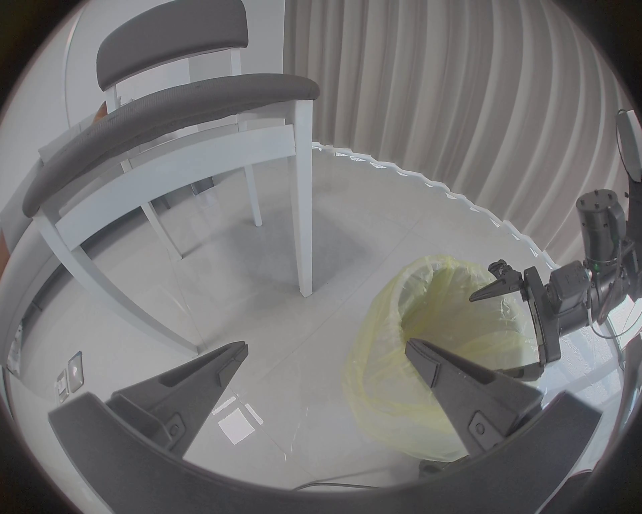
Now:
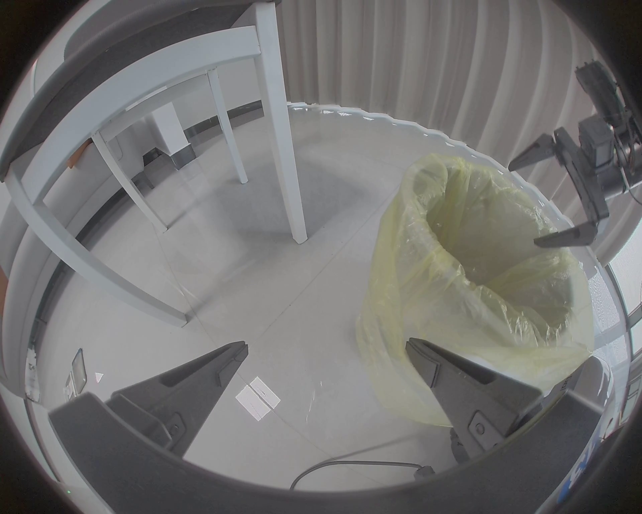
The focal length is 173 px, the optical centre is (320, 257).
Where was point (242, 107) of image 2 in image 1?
hidden
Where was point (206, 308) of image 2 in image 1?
[217, 344]
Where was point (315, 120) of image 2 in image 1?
[328, 164]
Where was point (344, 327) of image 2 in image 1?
[336, 375]
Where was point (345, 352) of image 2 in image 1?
[336, 397]
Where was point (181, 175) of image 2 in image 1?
[198, 202]
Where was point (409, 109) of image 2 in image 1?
[416, 161]
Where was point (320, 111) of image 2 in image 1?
[333, 153]
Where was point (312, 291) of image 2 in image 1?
[312, 342]
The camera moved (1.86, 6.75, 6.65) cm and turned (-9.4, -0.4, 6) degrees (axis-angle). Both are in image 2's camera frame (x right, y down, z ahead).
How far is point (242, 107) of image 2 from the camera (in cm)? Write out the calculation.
In image 1: hidden, so can't triangulate
Depth by eye ≈ 137.2 cm
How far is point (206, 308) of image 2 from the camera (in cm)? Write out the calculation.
In image 1: (217, 344)
Lens distortion: too large to triangulate
Depth by eye ≈ 34.0 cm
